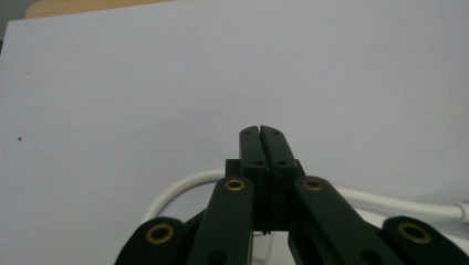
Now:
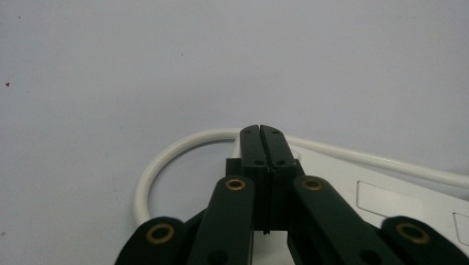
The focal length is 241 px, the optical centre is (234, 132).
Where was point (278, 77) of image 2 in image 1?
[263, 115]
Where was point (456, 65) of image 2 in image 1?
[425, 93]
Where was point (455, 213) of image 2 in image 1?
hidden
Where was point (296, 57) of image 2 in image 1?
[280, 94]
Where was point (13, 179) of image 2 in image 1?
[26, 230]
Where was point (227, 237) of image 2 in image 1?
on the gripper
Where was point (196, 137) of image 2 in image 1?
[190, 180]
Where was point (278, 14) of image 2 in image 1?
[262, 53]
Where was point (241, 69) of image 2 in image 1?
[229, 109]
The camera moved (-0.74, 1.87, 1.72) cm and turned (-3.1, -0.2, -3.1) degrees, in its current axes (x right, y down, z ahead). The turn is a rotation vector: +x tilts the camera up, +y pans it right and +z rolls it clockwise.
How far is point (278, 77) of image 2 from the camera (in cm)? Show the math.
Match in image 1: (263, 115)
Lens distortion: small
With the camera's turn undone = (263, 115) rotated by (3.1, 0.2, 3.1) degrees = (265, 103)
Disparity in y = 103 - 77 = 26 px
Pixels from centre = 103 - 132 = -29 px
Depth = (focal length · move down - pixels from centre · move ahead) / disparity = (241 · 1.87 - (-29) · 1.72) / 26 = (450.67 - (-49.88)) / 26 = 500.55 / 26 = 19.3 cm
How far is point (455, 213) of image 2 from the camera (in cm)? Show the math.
Match in image 1: hidden, so can't triangulate
Depth by eye ≈ 10.9 cm
